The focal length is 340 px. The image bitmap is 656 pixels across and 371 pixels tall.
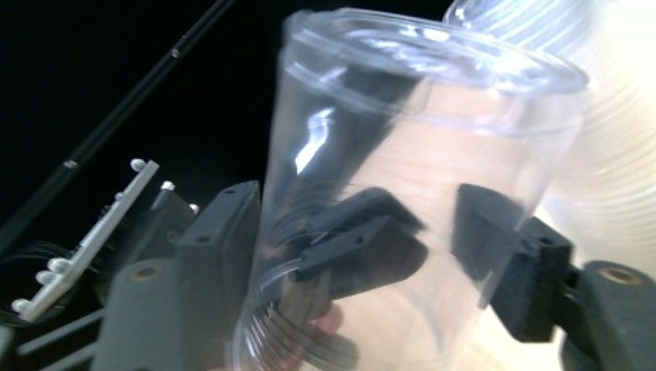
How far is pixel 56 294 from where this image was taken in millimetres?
134

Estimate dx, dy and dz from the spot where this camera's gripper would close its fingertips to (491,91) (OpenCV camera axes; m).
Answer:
(0.049, -0.039, 0.005)

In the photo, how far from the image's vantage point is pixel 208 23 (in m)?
1.05

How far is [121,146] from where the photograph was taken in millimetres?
973

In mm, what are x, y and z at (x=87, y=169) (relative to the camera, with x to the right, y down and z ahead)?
(-671, -44, 934)

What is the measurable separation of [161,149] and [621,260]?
1083 millimetres

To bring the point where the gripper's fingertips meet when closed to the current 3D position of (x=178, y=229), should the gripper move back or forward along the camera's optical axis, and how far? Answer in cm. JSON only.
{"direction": "forward", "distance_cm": 6.1}

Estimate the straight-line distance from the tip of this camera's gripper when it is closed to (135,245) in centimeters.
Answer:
10.8

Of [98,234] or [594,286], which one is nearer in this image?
[594,286]

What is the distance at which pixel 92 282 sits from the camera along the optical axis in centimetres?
13.9

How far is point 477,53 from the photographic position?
4.45 inches

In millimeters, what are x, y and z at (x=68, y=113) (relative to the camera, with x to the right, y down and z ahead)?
(-702, -194, 906)

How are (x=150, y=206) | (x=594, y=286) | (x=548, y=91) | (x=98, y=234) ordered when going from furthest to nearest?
(x=150, y=206) → (x=98, y=234) → (x=548, y=91) → (x=594, y=286)

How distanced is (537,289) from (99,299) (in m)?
0.16

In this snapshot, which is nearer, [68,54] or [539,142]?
[539,142]

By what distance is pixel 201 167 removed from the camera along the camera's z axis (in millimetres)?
1063

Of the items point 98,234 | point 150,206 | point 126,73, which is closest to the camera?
point 98,234

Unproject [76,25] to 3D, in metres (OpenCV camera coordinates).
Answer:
(-0.680, -0.433, 0.904)

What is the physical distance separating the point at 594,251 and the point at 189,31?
3.772 ft

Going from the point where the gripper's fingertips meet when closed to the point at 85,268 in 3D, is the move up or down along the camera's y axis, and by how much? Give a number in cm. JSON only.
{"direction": "down", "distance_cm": 2.8}

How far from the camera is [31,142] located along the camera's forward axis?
2.810 ft

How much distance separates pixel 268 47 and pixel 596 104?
113.0cm

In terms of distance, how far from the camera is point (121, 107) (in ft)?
3.17

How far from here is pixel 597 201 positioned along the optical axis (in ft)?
0.46

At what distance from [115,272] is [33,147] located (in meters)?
0.99

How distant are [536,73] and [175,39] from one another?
1135 mm

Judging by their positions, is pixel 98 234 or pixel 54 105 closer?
pixel 98 234
